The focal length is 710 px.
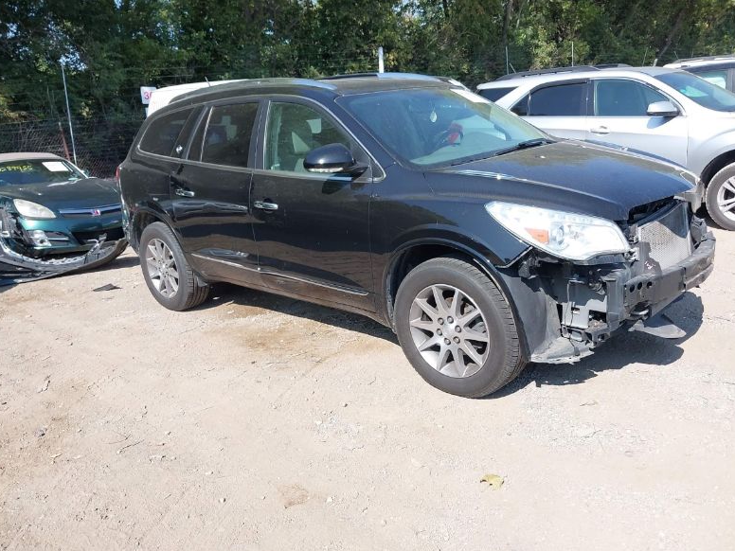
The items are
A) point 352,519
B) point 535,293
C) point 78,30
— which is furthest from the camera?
point 78,30

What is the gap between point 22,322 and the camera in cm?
657

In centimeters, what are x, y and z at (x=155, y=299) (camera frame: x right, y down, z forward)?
(-200, 23, 673)

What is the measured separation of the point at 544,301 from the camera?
3.88 m

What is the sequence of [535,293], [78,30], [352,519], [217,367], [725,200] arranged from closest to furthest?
[352,519]
[535,293]
[217,367]
[725,200]
[78,30]

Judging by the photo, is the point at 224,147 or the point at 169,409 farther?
the point at 224,147

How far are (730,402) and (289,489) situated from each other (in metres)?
2.46

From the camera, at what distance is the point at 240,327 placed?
19.4 feet

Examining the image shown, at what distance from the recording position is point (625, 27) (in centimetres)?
2563

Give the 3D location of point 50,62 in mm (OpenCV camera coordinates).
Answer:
(-6626, -4446, 14977)

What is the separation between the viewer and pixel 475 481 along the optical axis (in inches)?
135

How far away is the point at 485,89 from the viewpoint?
9563 millimetres

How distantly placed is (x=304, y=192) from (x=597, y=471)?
8.42ft

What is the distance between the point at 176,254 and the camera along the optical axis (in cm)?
615

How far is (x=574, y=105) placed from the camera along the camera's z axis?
864 cm

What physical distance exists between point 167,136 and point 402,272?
290cm

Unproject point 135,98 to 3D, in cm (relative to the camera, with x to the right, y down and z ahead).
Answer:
(-510, -389, 1575)

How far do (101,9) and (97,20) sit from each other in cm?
31

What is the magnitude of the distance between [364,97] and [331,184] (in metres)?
0.72

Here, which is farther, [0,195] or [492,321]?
[0,195]

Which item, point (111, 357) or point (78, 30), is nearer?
point (111, 357)

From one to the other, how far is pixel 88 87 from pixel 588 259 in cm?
1398

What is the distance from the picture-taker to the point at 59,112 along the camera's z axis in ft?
47.9
